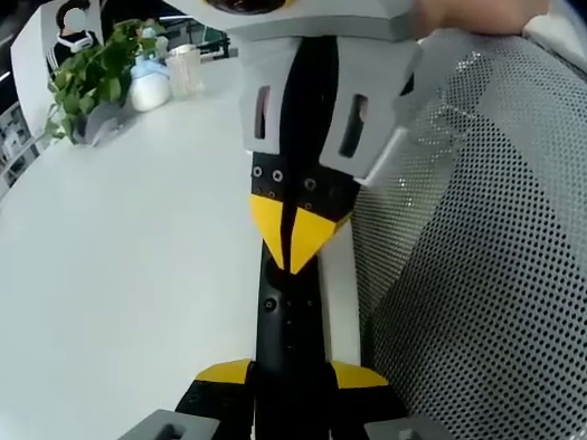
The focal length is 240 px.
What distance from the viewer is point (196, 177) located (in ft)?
0.869

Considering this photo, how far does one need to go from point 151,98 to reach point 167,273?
0.543m

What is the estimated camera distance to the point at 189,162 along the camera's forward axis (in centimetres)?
28.6

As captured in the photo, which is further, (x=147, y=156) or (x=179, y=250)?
(x=147, y=156)

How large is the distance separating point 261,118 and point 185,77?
0.544 m

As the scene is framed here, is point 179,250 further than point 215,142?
No

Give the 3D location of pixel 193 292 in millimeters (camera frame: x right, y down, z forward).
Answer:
(-79, 56, 168)

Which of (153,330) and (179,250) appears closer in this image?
(153,330)

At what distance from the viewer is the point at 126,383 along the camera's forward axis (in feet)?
0.362

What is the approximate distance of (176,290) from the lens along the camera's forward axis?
168 millimetres

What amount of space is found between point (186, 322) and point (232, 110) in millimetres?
390

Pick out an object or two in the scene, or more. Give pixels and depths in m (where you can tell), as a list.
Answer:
- perforated mesh basket (504, 293)
- white table (113, 293): 0.161 m
- black remote (289, 343): 0.114 m

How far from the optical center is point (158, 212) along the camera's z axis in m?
0.226

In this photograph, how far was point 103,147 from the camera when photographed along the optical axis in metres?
0.363

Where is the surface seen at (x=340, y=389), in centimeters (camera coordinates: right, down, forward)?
(1.8, 6.5, 7.2)

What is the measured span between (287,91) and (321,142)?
2.9 cm

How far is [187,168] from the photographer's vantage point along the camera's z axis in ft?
0.913

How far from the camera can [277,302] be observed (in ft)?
0.476
